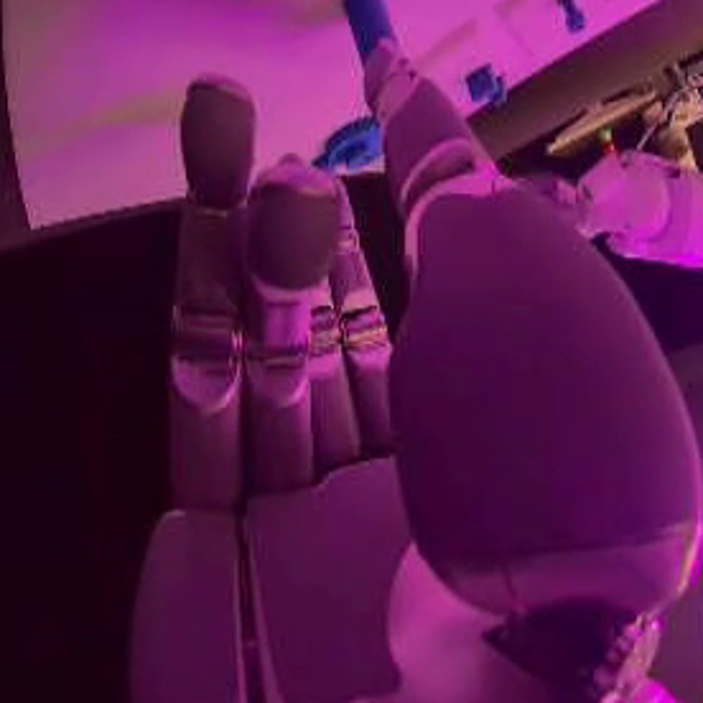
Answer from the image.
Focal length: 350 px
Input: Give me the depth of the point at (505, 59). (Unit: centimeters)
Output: 21.2 centimeters
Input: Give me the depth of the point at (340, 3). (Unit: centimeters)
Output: 11.8 centimeters
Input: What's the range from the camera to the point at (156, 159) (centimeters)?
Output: 17.6 centimeters
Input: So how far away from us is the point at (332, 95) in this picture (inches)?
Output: 7.7 inches
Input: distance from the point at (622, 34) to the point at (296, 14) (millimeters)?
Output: 365 millimeters
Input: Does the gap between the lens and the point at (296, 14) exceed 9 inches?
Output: no
